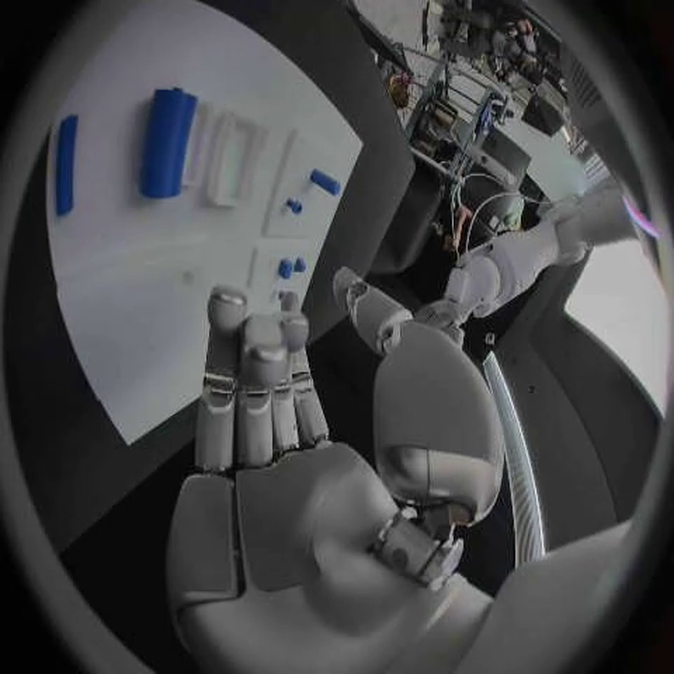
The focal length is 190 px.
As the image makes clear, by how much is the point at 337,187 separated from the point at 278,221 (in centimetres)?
8.4

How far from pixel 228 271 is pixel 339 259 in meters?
0.316

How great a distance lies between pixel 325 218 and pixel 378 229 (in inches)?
13.70

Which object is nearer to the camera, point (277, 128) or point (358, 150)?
point (277, 128)

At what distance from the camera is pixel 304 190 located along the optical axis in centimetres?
22.6

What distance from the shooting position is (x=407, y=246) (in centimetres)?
132.4

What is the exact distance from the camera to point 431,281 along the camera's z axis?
2767 millimetres

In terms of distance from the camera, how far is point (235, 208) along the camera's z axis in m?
0.168

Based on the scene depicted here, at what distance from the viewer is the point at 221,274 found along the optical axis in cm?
20.0

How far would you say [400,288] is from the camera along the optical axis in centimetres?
278.4

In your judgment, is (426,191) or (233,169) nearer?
(233,169)

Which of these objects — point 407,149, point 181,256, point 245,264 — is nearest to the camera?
point 181,256

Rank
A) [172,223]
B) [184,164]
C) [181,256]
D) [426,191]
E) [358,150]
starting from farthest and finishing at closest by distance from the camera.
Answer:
[426,191]
[358,150]
[181,256]
[172,223]
[184,164]

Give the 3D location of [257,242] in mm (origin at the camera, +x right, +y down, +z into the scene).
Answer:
(-95, -97, 221)

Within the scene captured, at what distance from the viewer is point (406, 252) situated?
1354mm

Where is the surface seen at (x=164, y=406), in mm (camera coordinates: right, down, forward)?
(-247, 84, 208)

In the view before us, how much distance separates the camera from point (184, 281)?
16.1 cm

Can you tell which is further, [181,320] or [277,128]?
[181,320]

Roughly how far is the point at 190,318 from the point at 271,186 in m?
0.159

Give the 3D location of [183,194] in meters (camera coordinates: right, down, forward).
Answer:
(-0.127, -0.098, 0.114)

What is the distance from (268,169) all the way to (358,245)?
39.1 cm

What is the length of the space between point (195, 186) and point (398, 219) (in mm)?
1423

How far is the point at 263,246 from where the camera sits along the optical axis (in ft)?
0.761
